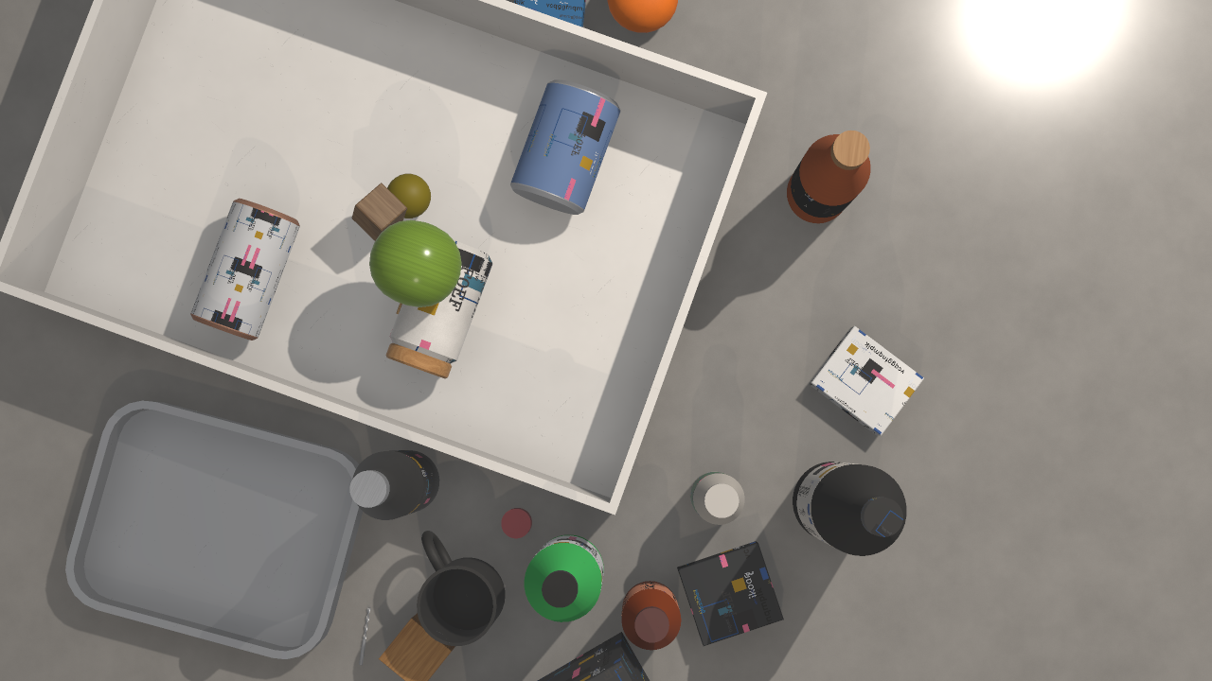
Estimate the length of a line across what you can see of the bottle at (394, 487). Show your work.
Physical span ≈ 5.9 cm
Edge pixels: (394, 450), (394, 518)
Span in the image = 518 - 450 = 68 px
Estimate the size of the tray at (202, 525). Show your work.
Physical span ≈ 25.7 cm
Edge pixels: (85, 493), (347, 565)
Span in the image = sqrt((347 - 85)^2 + (565 - 493)^2) = 272 px
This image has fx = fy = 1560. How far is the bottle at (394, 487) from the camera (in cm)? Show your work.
Distance from the camera = focal length * physical span / span in the image = 1560 * 5.9 / 68 = 135.4 cm
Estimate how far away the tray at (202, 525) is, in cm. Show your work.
Distance from the camera = focal length * physical span / span in the image = 1560 * 25.7 / 272 = 147.4 cm
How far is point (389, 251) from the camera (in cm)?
136.4
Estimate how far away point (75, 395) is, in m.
1.505
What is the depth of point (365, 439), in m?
1.498
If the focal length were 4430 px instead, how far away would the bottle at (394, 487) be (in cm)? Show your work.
Distance from the camera = focal length * physical span / span in the image = 4430 * 5.9 / 68 = 384.4 cm
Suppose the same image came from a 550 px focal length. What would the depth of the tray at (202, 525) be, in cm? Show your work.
Distance from the camera = focal length * physical span / span in the image = 550 * 25.7 / 272 = 52.0 cm
